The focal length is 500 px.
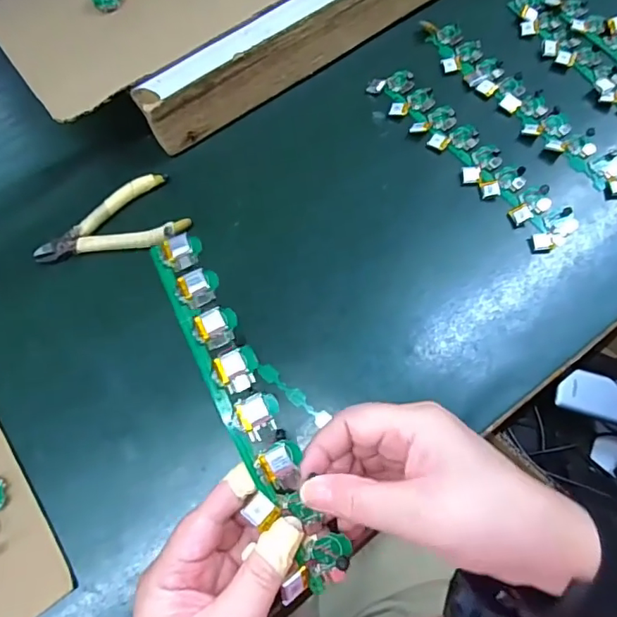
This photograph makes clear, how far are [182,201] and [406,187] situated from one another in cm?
19.8

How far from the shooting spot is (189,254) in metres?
0.305

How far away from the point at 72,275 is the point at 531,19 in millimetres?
498

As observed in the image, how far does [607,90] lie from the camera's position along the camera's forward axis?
457 mm

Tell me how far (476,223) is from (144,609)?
0.363 m

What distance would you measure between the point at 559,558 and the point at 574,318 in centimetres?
22.1

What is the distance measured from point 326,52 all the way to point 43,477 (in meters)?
0.431

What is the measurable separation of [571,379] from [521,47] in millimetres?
356

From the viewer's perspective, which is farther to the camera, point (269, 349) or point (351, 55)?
point (351, 55)

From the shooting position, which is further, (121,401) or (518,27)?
(518,27)

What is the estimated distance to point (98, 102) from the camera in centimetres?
38.9

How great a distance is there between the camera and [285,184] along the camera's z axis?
44.3 cm

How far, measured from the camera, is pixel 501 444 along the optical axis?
481 mm

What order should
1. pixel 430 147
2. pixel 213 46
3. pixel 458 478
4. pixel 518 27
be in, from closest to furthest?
pixel 458 478 < pixel 213 46 < pixel 430 147 < pixel 518 27

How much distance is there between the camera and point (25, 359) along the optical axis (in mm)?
384

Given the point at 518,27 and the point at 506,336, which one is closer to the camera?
the point at 506,336

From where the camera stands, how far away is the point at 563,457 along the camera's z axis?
547 millimetres

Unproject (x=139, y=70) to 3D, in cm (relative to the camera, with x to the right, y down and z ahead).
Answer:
(-13.8, -19.5, 40.4)

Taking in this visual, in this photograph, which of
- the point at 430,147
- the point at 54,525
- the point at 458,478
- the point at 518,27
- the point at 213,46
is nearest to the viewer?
the point at 458,478

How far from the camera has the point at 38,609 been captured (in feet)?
1.082

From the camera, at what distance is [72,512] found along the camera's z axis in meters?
0.351

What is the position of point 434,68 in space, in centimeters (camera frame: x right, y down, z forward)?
(12.2, -23.2, 48.0)

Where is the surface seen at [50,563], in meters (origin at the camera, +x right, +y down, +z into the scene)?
(-0.176, 0.174, 0.338)
